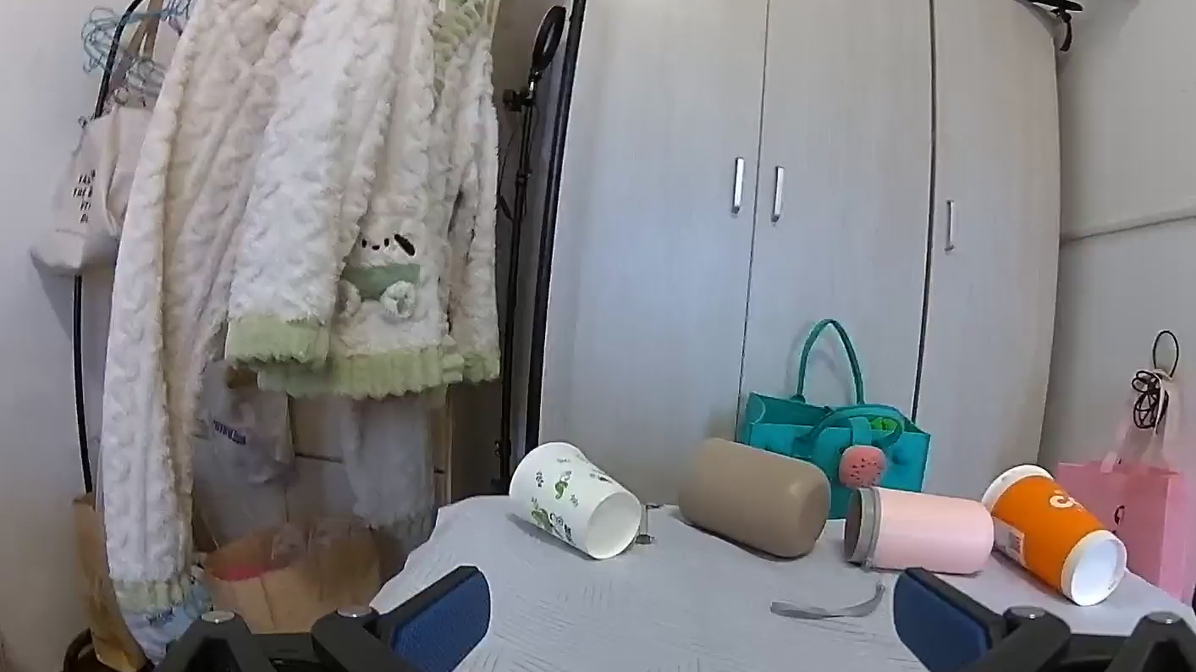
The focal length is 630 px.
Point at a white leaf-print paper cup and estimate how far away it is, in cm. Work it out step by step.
Location: (561, 492)
Endpoints: (519, 463), (635, 537)
Size in the image = sqrt((635 - 519)^2 + (537 - 463)^2) = 138 px
Physical size: about 10.1 cm
Distance from the camera = focal length * physical size / size in the image = 630 * 10.1 / 138 = 46.1 cm
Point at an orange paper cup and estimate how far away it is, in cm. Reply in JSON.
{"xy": [1050, 535], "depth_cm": 43.1}
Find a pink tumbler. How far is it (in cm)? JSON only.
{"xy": [895, 531], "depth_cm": 44.4}
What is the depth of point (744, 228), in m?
1.047
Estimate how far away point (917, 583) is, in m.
0.132
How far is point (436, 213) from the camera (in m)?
0.762
